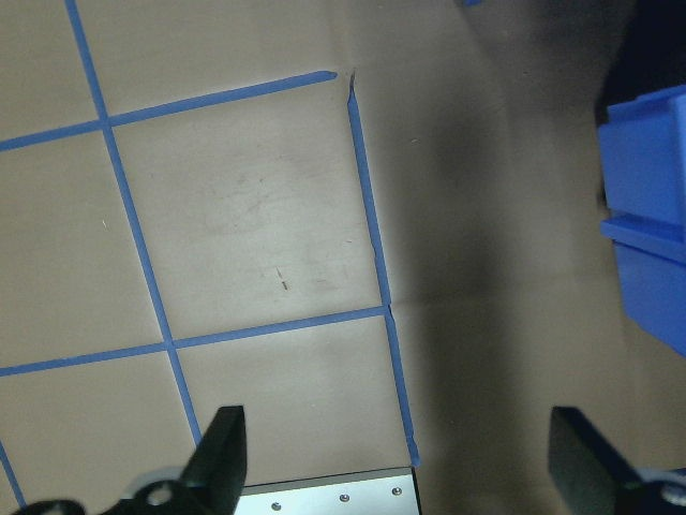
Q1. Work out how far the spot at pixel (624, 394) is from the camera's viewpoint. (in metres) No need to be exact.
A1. 0.52 metres

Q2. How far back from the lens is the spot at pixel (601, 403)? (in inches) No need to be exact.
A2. 21 inches

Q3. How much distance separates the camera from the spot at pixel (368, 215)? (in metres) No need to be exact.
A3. 0.49 metres

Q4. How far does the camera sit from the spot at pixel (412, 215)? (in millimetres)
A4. 488 millimetres

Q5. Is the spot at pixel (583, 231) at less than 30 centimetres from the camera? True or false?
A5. false

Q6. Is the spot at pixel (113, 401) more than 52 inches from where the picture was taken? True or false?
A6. false

